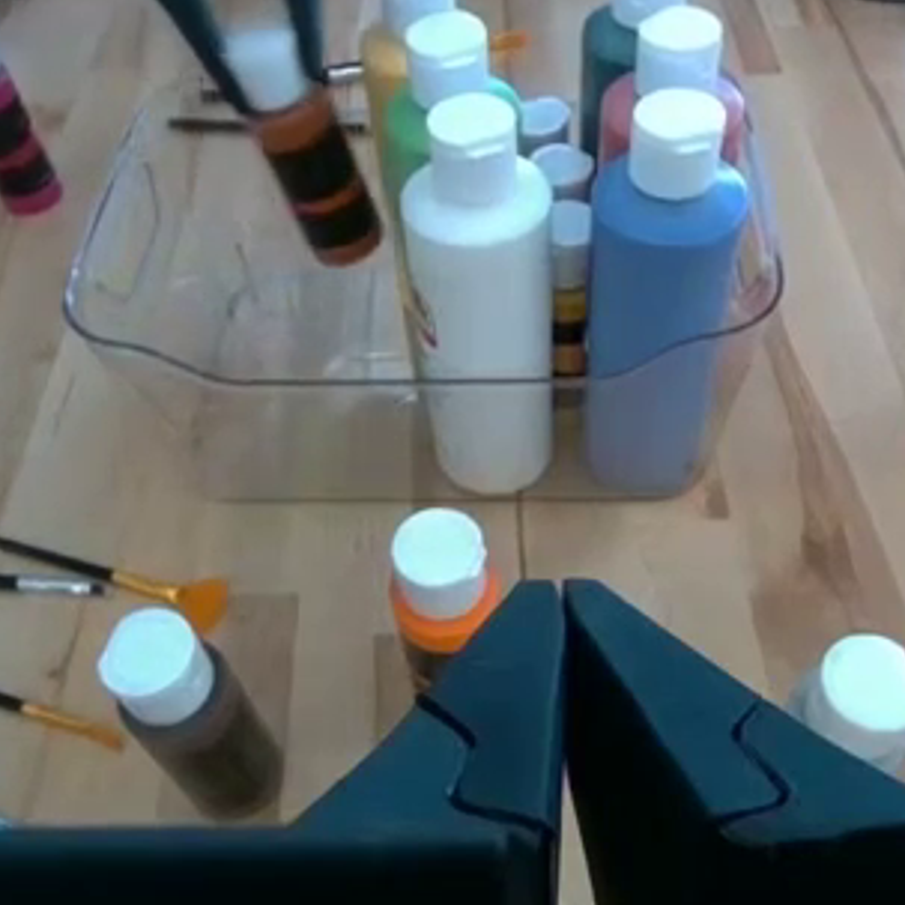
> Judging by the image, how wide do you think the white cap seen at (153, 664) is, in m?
0.032 m.
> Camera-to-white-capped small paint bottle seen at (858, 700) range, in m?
0.244 m.
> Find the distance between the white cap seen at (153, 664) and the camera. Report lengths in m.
0.261 m.
